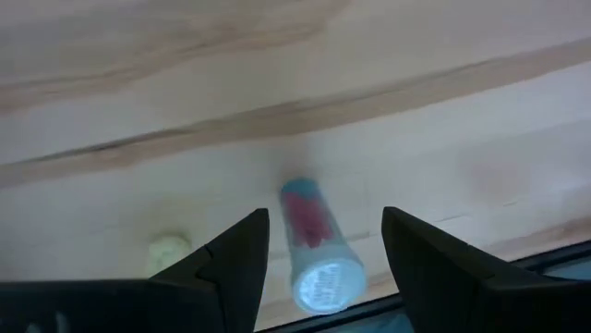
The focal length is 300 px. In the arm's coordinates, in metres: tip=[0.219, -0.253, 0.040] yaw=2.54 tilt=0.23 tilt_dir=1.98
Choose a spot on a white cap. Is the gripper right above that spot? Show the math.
White cap: at (329, 285)
Spot straight below the gripper: (325, 221)
Error right in the picture ≈ -0.003 m
Error up in the picture ≈ -0.012 m
Picture right, in the arm's axes = (cos(yaw), sin(yaw)) = (cos(2.54), sin(2.54)) = (-0.824, 0.566)
Picture up, in the arm's axes = (-sin(yaw), cos(yaw)) = (-0.566, -0.824)
Move = error right × picture right + error up × picture up = -0.003 × (-0.824, 0.566) + (-0.012) × (-0.566, -0.824) = (0.009, 0.008) m
New position = tip + move = (0.219, -0.253) + (0.009, 0.008) = (0.228, -0.245) m
Length of the move = √(0.009² + 0.008²) = 0.012 m
Lined up (within 0.02 m)? 0.012 < 0.02, so yes
